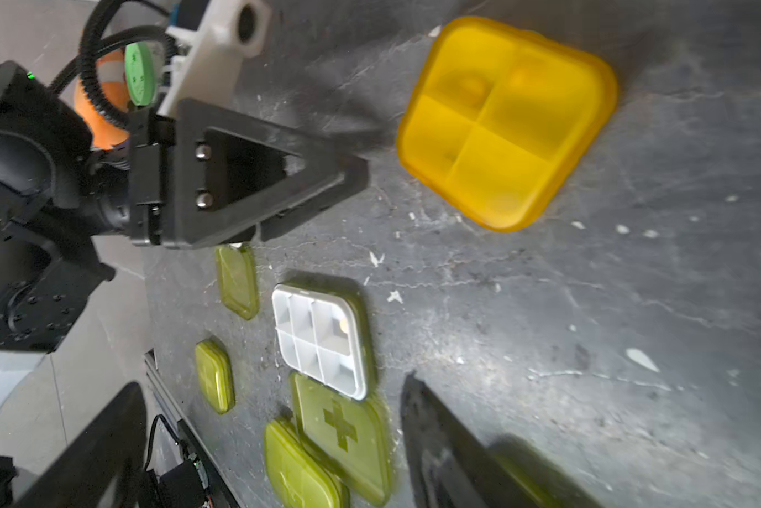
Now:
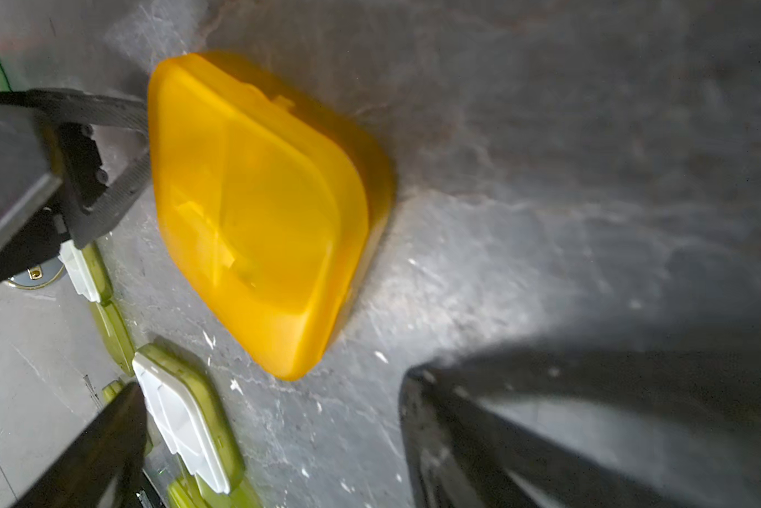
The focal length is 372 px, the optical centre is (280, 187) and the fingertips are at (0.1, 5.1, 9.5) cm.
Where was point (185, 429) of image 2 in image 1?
[335, 336]
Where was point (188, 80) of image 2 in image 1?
[477, 29]
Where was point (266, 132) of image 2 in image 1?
[546, 54]
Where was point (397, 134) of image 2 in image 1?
[628, 62]
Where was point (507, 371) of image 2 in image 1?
[692, 207]
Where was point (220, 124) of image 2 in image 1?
[495, 58]
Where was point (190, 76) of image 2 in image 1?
[481, 25]
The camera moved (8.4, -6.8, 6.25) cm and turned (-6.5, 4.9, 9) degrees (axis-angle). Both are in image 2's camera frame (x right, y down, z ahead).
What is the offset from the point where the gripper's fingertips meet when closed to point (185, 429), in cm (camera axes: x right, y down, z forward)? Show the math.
Same point in image 1: (335, 336)
Lens distortion: small
With the camera's turn undone = (335, 336) rotated by (6.5, -4.9, -9) degrees = (320, 280)
Shift in y = 280 - 429 = -149 px
Pixels from centre = 280 - 187 = 93 px
Depth = (focal length · move down - pixels from centre · move ahead) / shift = (372 · (-6.8) - 93 · 6.25) / (-149) = (-2529.6 - 581.25) / (-149) = -3110.85 / (-149) = 20.9 cm
Right of the camera ≈ -5.3 cm
Down from the camera ≈ 12.6 cm
From the fingertips = (right, down, depth) - fingertips = (-5.3, 12.6, 20.9) - (0.1, 5.1, 9.5) = (-5.4, 7.5, 11.4) cm
Would the fingertips close on that exact spot? no
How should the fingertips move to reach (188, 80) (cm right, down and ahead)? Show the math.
Same point in image 1: (477, 29)
Lens distortion: small
With the camera's turn undone = (477, 29) rotated by (6.5, -4.9, -9) degrees = (418, -44)
Shift in x = 418 - 188 = 230 px
Pixels from centre = 418 - 280 = 138 px
Depth = (focal length · move right - pixels from centre · move ahead) / shift = (372 · 8.4 - 138 · 6.25) / 230 = (3124.8 - 862.5) / 230 = 2262.3 / 230 = 9.8 cm
Right of the camera ≈ -2.4 cm
Down from the camera ≈ -2.6 cm
From the fingertips = (right, down, depth) - fingertips = (-2.4, -2.6, 9.8) - (0.1, 5.1, 9.5) = (-2.5, -7.7, 0.3) cm
Would the fingertips close on that exact spot? no
